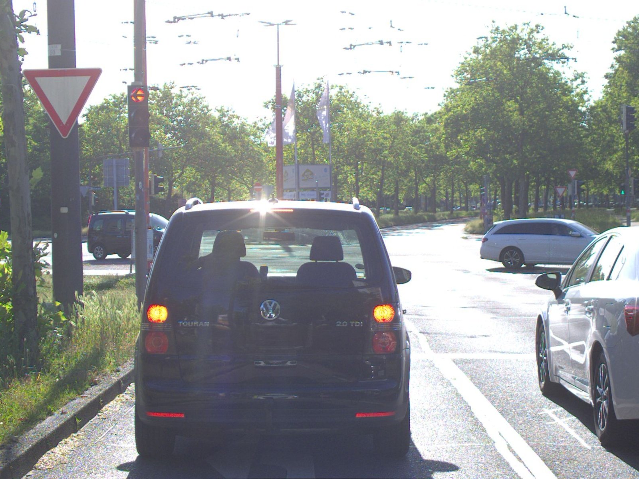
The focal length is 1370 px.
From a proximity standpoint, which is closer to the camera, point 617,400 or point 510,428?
point 617,400

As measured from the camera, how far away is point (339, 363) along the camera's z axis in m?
8.07

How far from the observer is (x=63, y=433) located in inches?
352

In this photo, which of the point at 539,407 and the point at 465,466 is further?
the point at 539,407

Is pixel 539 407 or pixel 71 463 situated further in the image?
pixel 539 407

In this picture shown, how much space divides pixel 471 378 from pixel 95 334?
12.4 feet

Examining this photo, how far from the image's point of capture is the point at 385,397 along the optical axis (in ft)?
26.3

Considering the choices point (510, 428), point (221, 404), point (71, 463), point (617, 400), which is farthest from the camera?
point (510, 428)

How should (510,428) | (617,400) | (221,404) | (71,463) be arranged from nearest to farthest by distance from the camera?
1. (221,404)
2. (71,463)
3. (617,400)
4. (510,428)

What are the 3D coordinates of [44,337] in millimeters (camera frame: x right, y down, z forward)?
(-2472, 876, 12309)

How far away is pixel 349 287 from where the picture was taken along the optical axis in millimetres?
8072

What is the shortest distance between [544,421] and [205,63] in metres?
24.0

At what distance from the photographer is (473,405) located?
11247 mm

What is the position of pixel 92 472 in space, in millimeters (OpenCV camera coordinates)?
(-1362, 1388, 8192)

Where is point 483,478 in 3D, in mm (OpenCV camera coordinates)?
(963, 1401, 8074)

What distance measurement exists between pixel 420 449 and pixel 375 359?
1419 millimetres

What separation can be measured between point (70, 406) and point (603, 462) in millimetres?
3878

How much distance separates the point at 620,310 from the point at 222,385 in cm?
272

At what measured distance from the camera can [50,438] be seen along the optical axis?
8622 mm

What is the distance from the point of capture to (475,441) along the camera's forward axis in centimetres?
940

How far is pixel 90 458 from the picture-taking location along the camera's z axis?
28.6 ft

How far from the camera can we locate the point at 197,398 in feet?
26.0

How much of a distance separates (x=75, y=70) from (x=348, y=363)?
24.6ft
